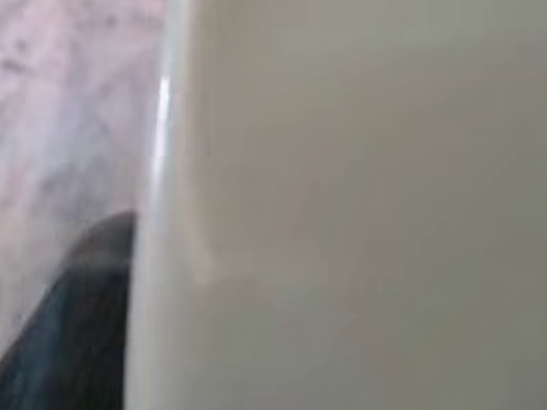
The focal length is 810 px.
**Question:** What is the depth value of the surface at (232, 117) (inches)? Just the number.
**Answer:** 2.5

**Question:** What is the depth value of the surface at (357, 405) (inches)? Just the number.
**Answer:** 2.5

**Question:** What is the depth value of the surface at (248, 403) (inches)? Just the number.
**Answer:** 2.5

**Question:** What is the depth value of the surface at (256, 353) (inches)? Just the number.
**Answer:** 2.5

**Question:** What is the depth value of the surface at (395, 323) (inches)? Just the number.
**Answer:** 2.4

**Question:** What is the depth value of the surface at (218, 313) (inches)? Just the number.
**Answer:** 2.5

